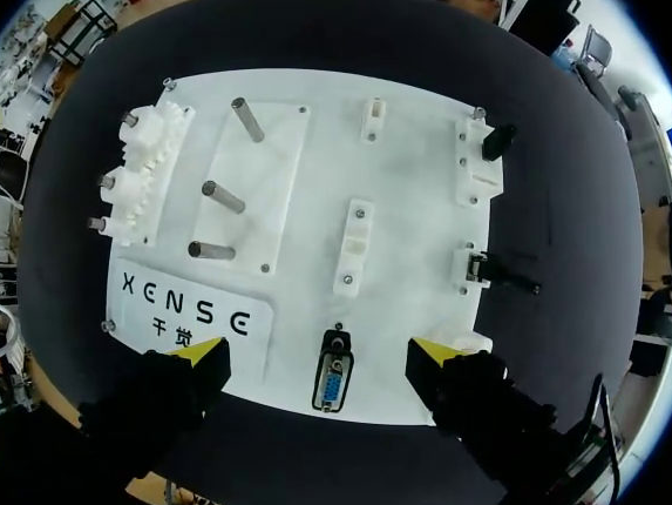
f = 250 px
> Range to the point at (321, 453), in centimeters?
14.9 cm.
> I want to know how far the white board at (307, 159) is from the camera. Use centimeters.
15.5 cm.
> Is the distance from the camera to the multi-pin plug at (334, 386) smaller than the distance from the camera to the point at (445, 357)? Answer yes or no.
No.
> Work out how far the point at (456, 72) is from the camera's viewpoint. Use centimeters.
17.0 cm.
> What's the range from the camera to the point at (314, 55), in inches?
6.7 in.
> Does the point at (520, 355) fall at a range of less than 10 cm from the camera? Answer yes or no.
No.
